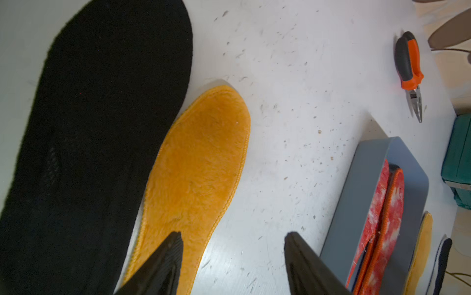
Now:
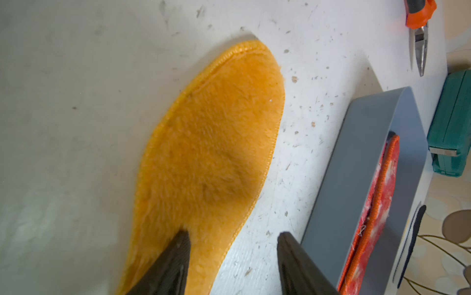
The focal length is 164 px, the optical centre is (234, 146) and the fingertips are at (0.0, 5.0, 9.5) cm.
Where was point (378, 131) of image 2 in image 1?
[374, 166]
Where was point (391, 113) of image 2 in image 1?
[383, 155]
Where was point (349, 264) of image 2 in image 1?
[365, 271]
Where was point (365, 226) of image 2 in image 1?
[375, 236]
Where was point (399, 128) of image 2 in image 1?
[400, 164]
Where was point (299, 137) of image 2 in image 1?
[322, 166]
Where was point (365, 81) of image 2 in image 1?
[369, 128]
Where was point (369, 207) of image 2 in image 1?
[377, 221]
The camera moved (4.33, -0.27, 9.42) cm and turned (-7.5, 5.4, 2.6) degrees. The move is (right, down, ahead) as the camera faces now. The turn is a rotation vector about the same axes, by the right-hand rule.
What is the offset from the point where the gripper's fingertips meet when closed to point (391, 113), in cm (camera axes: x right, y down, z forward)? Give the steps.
In image 1: (383, 155)
Lens distortion: small
With the camera's turn undone = (383, 155) rotated by (7.5, -5.4, -2.6) degrees = (357, 128)
Disparity in x = 357 − 391 = -34 px
Pixels from centre = 357 − 234 = 123 px
Depth = (focal length × move right − pixels from centre × move ahead) ÷ disparity = (164 × 4.33 − 123 × 9.42) ÷ (-34) = (710.12 − 1158.66) ÷ (-34) = -448.54 ÷ (-34) = 13.2 cm
Right of the camera ≈ 12.7 cm
Down from the camera ≈ -2.5 cm
From the fingertips = (right, down, depth) − fingertips = (12.7, -2.5, 13.2) − (0.0, 5.0, 9.5) = (12.7, -7.5, 3.7) cm
If I closed now, would that point be between the fingertips? no
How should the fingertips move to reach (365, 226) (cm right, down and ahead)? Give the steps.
In image 1: (375, 236)
Lens distortion: small
With the camera's turn undone = (375, 236) rotated by (7.5, -5.4, -2.6) degrees = (346, 200)
Disparity in y = 200 − 226 = -26 px
Pixels from centre = 200 − 146 = 54 px
Depth = (focal length × move down − pixels from centre × move ahead) ÷ disparity = (164 × (-0.27) − 54 × 9.42) ÷ (-26) = (-44.28 − 508.68) ÷ (-26) = -552.96 ÷ (-26) = 21.3 cm
Right of the camera ≈ 17.1 cm
Down from the camera ≈ 9.6 cm
From the fingertips = (right, down, depth) − fingertips = (17.1, 9.6, 21.3) − (0.0, 5.0, 9.5) = (17.1, 4.6, 11.8) cm
If I closed now, would that point be between the fingertips? no
